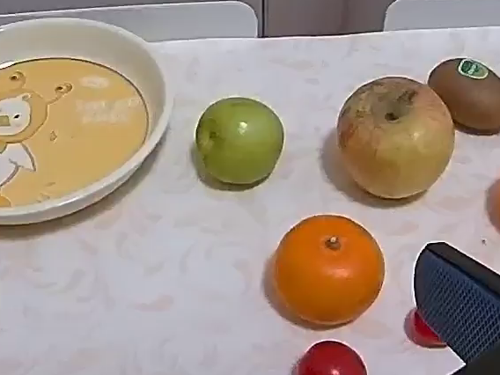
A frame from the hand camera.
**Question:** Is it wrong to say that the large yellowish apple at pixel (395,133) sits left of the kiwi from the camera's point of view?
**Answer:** no

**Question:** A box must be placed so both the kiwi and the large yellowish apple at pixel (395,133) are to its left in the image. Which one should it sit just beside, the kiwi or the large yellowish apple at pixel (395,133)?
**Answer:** the kiwi

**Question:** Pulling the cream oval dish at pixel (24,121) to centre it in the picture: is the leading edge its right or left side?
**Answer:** right

